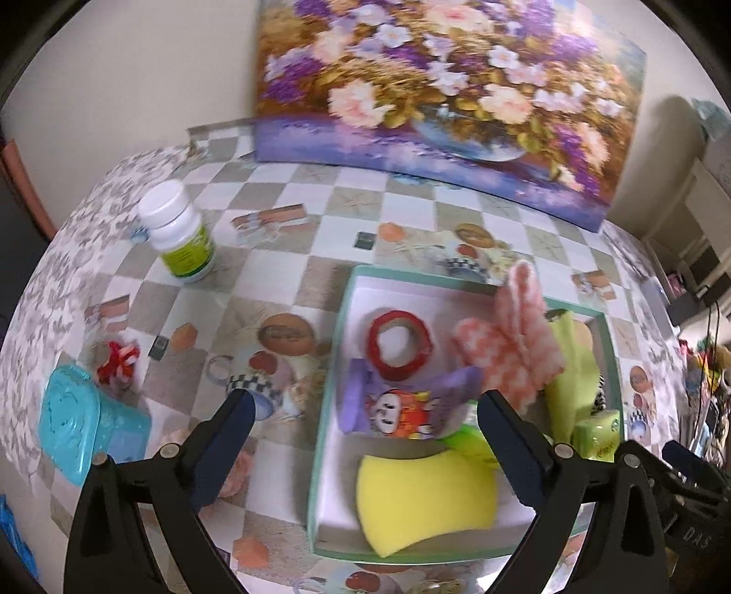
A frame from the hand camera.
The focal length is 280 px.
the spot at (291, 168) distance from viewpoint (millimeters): 359
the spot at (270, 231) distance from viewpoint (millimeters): 294
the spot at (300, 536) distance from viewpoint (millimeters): 156
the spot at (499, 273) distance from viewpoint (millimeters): 284
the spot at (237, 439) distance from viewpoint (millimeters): 88
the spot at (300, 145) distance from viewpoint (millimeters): 345
